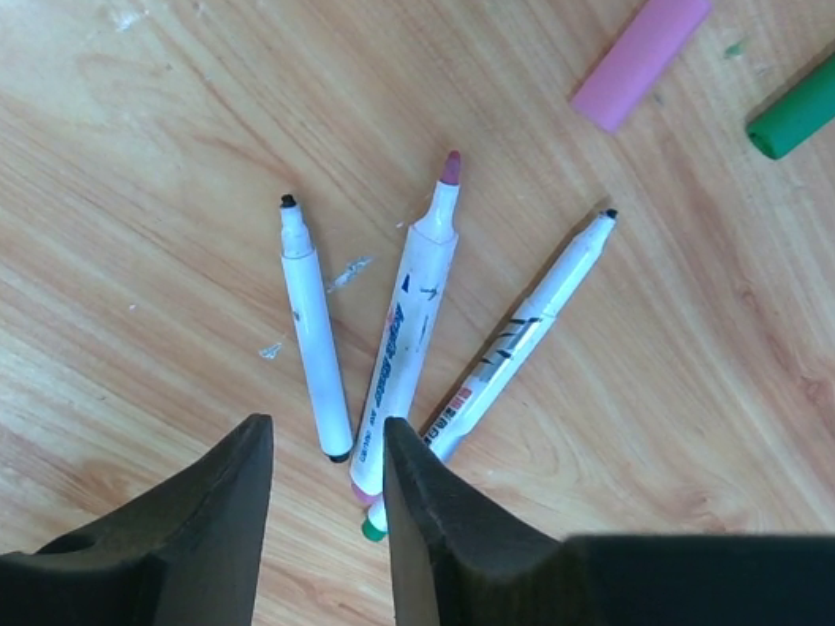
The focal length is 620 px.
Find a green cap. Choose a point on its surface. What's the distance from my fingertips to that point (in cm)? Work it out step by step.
Where the fingertips would meet: pixel (326, 434), depth ~ 14.9 cm
Green cap: pixel (808, 119), depth ~ 14.1 cm
Ahead = object depth - fingertip depth = 14.1 - 14.9 = -0.8 cm
Right of the fingertips ~ 11.2 cm
Down from the fingertips ~ -7.4 cm
Straight-line distance = sqrt(ahead**2 + right**2 + down**2) = sqrt((-0.8)**2 + 11.2**2 + (-7.4)**2) = 13.4 cm
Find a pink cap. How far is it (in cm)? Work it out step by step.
Position in the image: (639, 54)
Edges: (620, 36), (665, 71)
Apparent size = sqrt((665 - 620)**2 + (71 - 36)**2) = 57 px
True size ~ 1.2 cm
Depth = focal length * true size / apparent size = 620 * 1.2 / 57 = 13.1 cm
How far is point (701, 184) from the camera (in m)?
0.158
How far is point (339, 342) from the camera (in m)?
0.175
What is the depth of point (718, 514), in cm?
23.8
